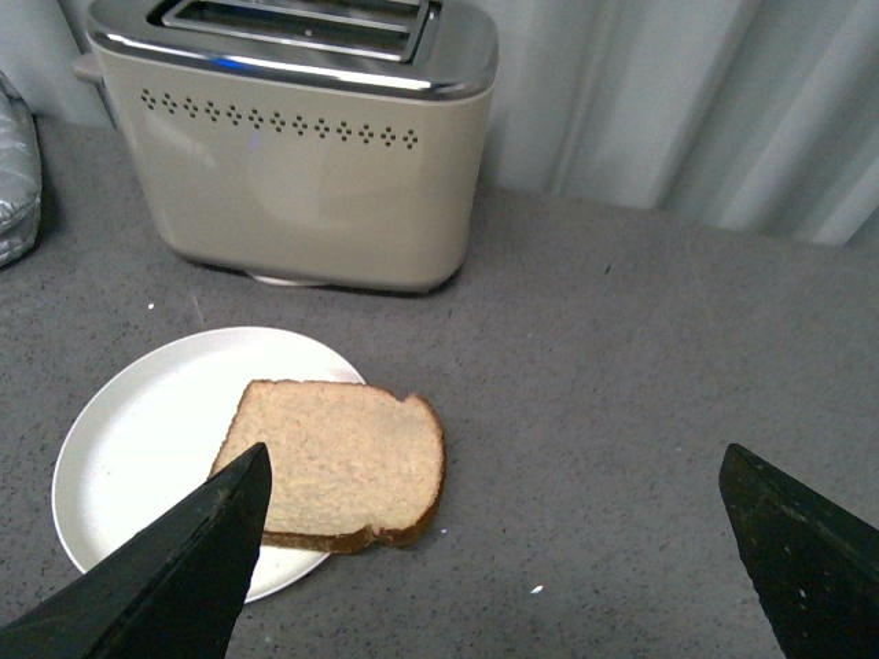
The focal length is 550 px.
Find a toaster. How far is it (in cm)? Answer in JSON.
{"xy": [304, 133], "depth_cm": 33.3}
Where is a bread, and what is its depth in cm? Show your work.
Location: (355, 452)
Endpoints: (219, 453), (443, 479)
Size in the image = sqrt((443 - 219)**2 + (479 - 453)**2) = 226 px
Actual size ~ 13.4 cm
Depth = focal length * actual size / size in the image = 550 * 13.4 / 226 = 32.6 cm
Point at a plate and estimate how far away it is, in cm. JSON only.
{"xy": [172, 404], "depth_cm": 36.0}
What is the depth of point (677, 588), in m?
0.317
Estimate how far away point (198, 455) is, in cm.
33.8
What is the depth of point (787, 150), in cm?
51.8
